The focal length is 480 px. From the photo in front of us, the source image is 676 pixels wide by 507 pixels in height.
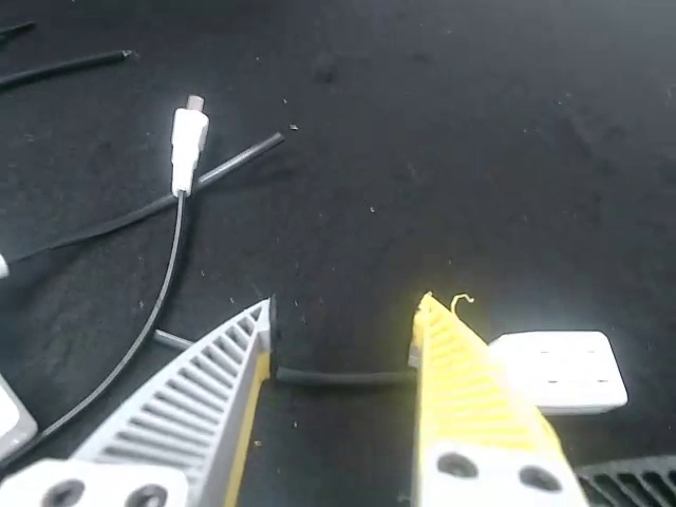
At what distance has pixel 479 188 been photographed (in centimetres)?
26.1

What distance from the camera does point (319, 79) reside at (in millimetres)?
288

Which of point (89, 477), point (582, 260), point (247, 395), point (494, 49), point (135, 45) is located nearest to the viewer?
point (89, 477)

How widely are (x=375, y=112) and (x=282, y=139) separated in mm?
67

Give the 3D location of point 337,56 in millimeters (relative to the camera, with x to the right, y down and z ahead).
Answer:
(7, -120, 304)

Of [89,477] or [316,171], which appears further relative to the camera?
[316,171]

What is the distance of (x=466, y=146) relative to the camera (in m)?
0.278

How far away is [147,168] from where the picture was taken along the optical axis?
22.8 centimetres

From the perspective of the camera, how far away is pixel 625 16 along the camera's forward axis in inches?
15.87

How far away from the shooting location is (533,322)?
218mm

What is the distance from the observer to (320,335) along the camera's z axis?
7.76 inches

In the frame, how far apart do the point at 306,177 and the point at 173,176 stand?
0.065m

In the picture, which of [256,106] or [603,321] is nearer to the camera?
[603,321]

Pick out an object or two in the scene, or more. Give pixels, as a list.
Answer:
- black cable (338, 376)

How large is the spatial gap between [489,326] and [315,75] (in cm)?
17.7

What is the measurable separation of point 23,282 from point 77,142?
0.251 feet

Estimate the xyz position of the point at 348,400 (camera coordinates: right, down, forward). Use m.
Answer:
(0.008, 0.059, 0.184)

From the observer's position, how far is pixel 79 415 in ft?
0.543
